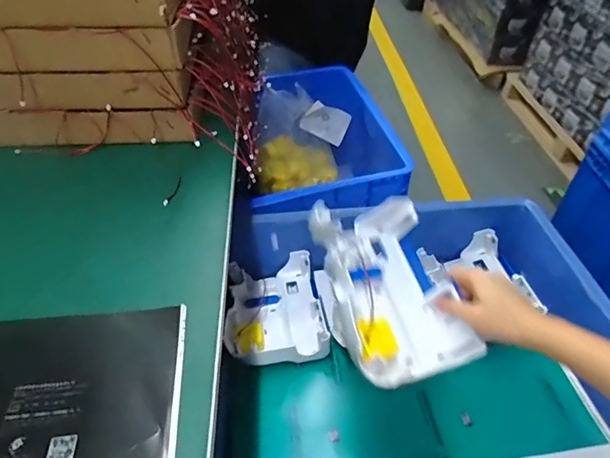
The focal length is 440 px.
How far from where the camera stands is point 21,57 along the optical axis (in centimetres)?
44.6

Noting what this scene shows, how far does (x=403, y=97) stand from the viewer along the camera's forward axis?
2102 mm

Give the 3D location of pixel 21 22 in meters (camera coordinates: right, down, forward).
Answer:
(-0.272, -0.198, 0.427)

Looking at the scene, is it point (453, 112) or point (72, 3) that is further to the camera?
point (453, 112)

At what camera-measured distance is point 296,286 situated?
2.409 feet

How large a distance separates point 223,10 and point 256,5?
574 millimetres

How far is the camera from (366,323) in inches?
15.86

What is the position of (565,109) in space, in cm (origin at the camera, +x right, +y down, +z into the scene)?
(100.5, -46.0, 171.4)

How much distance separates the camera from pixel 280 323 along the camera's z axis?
66.9 cm

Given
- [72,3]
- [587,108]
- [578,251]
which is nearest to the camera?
[72,3]

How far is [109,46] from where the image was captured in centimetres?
45.2

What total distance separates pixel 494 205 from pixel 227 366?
50.5 centimetres

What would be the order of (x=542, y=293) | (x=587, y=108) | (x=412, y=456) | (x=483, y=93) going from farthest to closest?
(x=483, y=93) > (x=587, y=108) > (x=542, y=293) > (x=412, y=456)

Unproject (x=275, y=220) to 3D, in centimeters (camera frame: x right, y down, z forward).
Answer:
(-4.5, -1.3, 67.8)

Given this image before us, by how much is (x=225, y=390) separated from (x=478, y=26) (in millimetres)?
2259

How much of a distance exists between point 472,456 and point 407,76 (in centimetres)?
195.9

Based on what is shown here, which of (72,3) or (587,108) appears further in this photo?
(587,108)

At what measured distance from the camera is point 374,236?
0.515m

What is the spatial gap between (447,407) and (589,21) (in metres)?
1.594

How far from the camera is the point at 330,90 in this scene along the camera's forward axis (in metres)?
0.975

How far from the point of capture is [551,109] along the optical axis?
5.910ft

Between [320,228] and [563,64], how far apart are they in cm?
173.0

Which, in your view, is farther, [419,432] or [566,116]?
[566,116]
